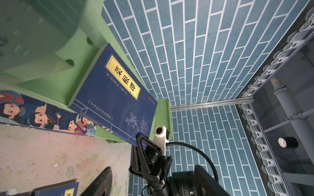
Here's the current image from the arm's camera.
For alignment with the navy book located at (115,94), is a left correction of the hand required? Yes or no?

Yes

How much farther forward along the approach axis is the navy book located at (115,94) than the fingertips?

Around 121 millimetres

